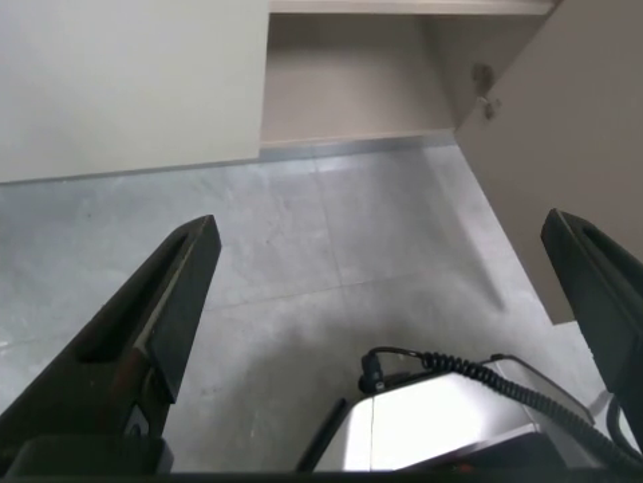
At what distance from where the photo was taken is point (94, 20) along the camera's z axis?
16.57 inches

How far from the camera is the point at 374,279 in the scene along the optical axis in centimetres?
80.7

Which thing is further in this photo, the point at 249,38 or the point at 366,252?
the point at 366,252

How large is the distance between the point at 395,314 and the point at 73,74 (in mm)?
594

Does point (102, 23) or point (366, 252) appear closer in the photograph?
point (102, 23)

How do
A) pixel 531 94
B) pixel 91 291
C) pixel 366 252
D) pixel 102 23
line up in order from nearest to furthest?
pixel 102 23 < pixel 531 94 < pixel 91 291 < pixel 366 252

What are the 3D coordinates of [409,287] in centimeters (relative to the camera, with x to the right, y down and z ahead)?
(16.5, 8.7, 81.5)

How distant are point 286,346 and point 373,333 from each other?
0.511 ft

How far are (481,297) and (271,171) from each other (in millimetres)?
474

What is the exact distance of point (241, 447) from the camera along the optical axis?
0.686 metres

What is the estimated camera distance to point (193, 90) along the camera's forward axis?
0.544 meters

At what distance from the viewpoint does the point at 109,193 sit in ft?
2.499

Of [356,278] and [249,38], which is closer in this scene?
[249,38]

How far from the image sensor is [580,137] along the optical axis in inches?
21.36

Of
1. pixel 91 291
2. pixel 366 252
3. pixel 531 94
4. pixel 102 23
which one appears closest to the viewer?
pixel 102 23

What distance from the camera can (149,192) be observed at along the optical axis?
2.544 feet

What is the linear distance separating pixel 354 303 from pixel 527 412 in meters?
0.335

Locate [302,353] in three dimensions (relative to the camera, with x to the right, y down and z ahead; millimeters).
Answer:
(-32, 189, 744)

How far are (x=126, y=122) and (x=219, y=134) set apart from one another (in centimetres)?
12.4

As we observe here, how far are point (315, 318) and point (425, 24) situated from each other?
0.583m

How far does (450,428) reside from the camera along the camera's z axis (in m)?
0.525

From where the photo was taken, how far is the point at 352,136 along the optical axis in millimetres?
743

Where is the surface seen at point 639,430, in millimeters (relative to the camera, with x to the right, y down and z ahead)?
(65, 38, 83)
